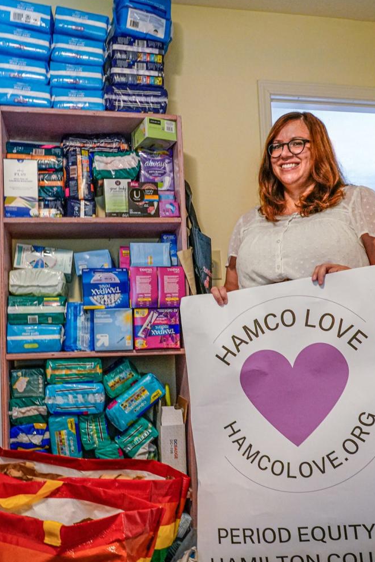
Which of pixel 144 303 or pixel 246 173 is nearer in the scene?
pixel 144 303

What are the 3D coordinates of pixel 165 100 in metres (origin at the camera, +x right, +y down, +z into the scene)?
(-0.09, -0.75, 2.42)

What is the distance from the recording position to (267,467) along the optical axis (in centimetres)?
122

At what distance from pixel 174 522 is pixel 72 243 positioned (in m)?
1.56

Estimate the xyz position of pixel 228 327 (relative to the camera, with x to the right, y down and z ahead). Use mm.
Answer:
(97, 109, 1318)

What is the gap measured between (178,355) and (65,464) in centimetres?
111

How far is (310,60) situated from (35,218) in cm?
161

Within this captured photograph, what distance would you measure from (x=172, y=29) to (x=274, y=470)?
2.15 m

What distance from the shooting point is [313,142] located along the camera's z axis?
167cm

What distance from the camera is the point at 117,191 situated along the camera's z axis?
7.56 feet

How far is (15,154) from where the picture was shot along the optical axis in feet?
7.57

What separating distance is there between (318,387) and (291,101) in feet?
6.46

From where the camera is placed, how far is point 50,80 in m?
2.36

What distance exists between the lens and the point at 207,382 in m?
1.30

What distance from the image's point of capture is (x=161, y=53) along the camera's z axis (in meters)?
2.46

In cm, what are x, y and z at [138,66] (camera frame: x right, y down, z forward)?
(-20, -88, 240)

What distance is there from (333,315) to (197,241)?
115cm

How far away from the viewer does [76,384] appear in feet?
7.14

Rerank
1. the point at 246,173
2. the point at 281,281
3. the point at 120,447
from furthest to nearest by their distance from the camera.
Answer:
the point at 246,173 > the point at 120,447 > the point at 281,281

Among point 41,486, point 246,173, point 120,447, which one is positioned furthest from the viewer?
point 246,173

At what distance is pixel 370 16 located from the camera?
2.91 m

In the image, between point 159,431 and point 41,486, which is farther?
point 159,431

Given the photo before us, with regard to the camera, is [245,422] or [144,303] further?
[144,303]
